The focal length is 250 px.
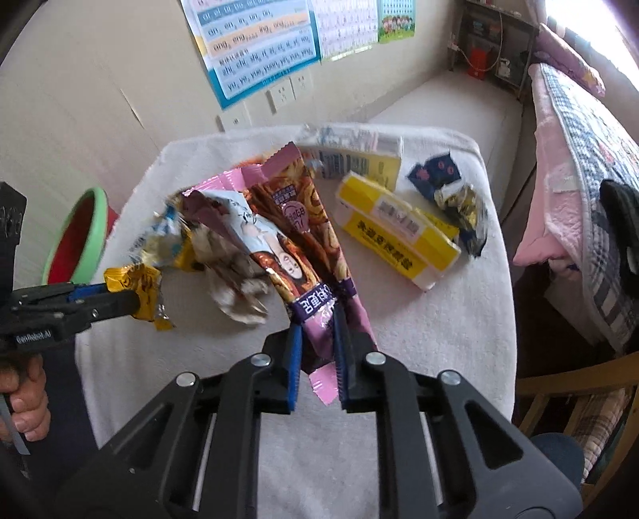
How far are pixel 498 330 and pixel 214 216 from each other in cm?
24.3

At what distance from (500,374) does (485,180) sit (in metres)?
0.234

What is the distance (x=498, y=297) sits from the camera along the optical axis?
0.188m

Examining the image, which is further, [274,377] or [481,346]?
[481,346]

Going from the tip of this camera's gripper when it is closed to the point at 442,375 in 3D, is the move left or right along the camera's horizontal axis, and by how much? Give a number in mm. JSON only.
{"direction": "right", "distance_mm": 39}

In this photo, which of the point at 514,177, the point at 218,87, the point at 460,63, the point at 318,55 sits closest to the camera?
the point at 218,87

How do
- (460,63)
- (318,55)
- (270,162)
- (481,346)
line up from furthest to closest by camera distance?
(460,63)
(318,55)
(481,346)
(270,162)

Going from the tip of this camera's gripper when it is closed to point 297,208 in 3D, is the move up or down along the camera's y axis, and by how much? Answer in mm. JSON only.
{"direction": "up", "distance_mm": 58}

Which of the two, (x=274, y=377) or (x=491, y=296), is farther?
(x=491, y=296)

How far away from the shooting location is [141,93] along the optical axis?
0.339 m

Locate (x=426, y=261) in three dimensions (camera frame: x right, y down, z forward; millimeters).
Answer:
(88, 9, 186)

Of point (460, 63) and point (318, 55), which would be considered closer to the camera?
point (318, 55)

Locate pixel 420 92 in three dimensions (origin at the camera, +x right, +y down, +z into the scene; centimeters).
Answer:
(62.9, -96.9, 118.2)

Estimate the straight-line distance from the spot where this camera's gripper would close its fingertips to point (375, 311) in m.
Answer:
0.088

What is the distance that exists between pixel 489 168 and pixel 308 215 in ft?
3.621

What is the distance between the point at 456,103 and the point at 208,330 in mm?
1616

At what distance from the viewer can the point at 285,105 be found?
679mm

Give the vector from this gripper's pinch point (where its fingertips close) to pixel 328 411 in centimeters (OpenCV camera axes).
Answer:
(0.7, 9.2, 3.7)

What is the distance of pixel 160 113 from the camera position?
409mm

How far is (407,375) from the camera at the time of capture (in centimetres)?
6.6

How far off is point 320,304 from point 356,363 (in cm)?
3.9

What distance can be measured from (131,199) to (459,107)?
1580 mm

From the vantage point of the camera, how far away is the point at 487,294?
19.1 centimetres

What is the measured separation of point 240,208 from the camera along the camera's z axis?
4.33 inches

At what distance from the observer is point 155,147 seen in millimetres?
450

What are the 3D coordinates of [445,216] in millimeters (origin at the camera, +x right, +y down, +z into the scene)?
(136, -37, 235)

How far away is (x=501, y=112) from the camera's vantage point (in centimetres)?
106.4
